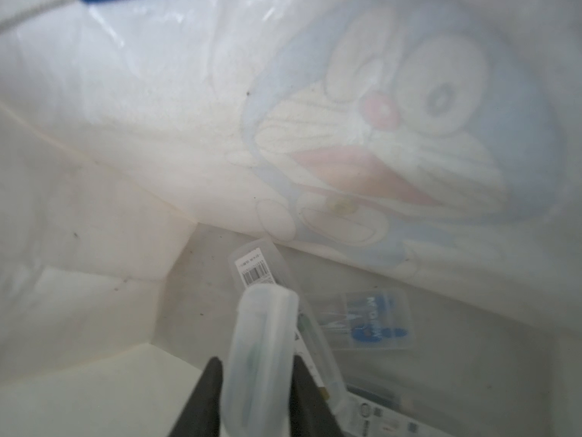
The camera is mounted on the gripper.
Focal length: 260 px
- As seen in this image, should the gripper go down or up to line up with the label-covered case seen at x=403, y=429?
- down
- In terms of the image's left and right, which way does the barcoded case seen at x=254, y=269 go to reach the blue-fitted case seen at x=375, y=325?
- right
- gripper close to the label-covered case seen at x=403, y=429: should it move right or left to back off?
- left
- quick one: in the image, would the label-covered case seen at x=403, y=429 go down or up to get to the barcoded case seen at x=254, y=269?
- up
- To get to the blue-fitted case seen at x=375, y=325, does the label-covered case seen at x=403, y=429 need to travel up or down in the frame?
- up
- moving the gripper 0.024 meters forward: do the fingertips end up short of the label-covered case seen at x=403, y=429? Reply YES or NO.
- YES
